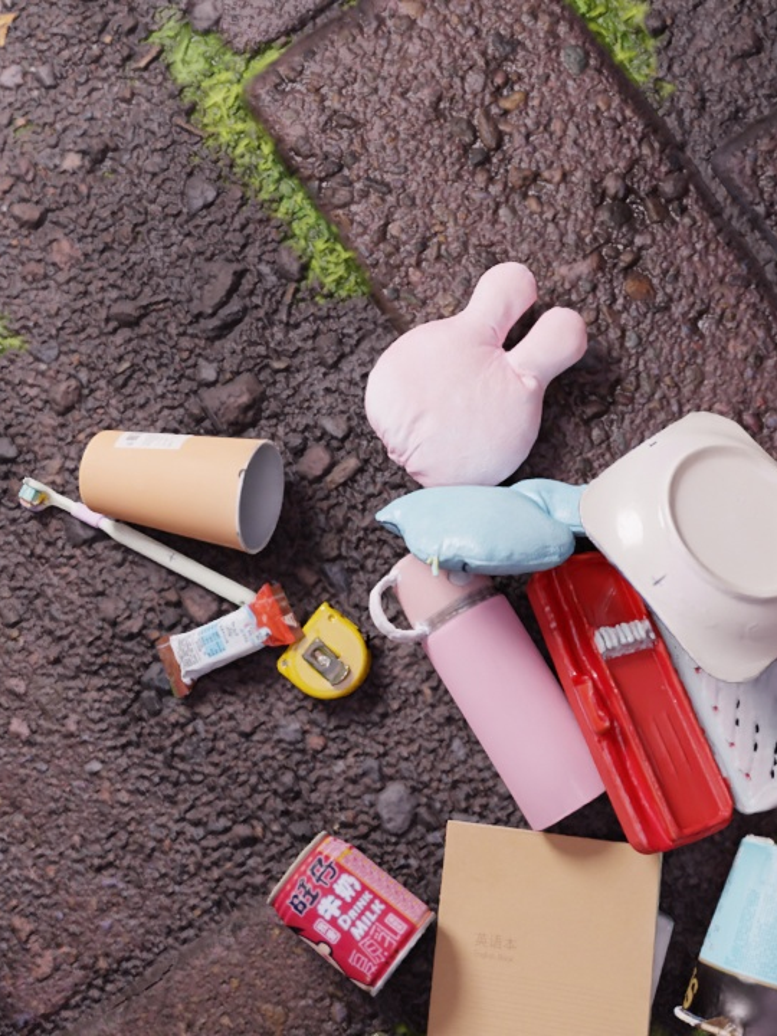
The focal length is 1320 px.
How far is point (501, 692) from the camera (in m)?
0.836
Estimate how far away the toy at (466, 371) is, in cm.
90.3
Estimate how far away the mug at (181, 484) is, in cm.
90.7
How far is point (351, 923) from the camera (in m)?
0.835
